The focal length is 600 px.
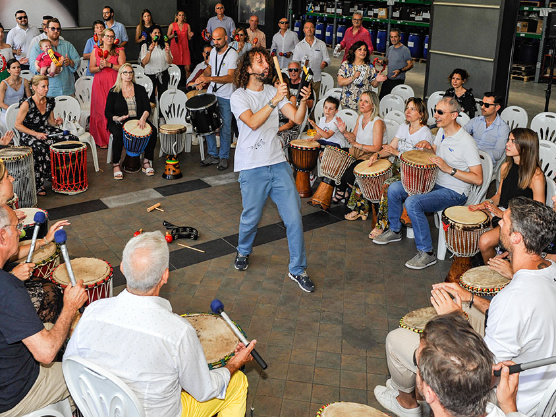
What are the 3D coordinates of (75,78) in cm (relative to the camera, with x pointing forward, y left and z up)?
(1012, 342, 220)

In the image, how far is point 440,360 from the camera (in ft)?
6.33

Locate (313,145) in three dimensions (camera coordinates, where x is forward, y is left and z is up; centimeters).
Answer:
(643, -38, 67)

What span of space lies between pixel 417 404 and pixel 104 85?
20.1 feet

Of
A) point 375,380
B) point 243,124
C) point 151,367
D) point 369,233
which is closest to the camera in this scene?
point 151,367

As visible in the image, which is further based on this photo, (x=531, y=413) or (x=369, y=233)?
(x=369, y=233)

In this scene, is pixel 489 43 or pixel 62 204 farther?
pixel 489 43

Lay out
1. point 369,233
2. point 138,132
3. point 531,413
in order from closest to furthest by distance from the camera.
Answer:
point 531,413, point 369,233, point 138,132

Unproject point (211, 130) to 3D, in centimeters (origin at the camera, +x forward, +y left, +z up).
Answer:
(720, 80, 93)

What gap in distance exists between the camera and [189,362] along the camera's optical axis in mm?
2418

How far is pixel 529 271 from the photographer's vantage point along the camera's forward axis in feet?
8.92

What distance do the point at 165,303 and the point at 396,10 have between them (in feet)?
48.5

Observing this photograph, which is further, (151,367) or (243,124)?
(243,124)

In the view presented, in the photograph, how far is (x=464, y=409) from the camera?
189 centimetres

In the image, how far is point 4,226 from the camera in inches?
108

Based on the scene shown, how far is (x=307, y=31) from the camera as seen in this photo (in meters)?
9.62

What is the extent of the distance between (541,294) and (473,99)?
5220 mm

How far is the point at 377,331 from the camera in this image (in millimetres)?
4250

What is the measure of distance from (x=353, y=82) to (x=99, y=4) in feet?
21.5

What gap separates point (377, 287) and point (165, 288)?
1684 mm

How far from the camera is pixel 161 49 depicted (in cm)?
928

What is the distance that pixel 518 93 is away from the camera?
482 inches

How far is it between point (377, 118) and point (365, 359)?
9.31ft
